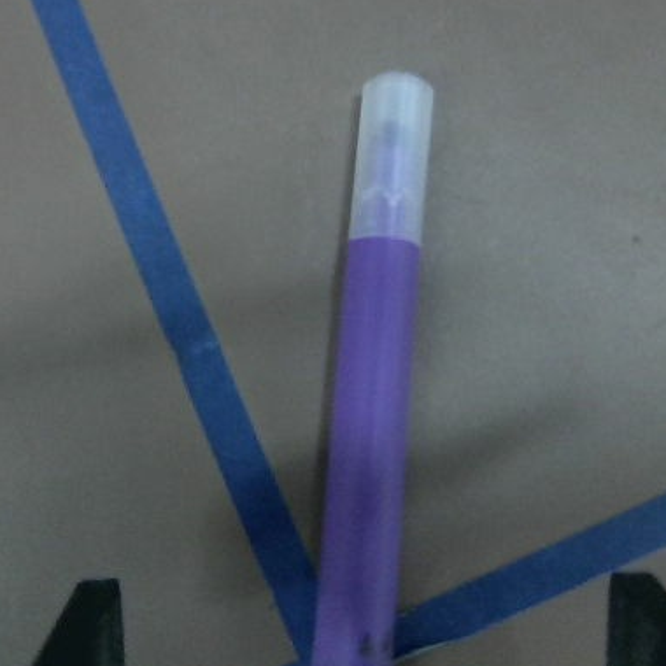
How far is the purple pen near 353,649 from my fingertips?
about 0.010 metres
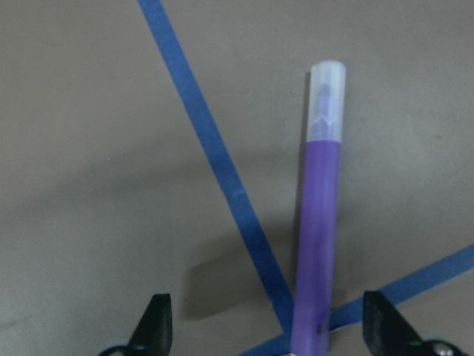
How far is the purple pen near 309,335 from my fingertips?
about 0.025 metres
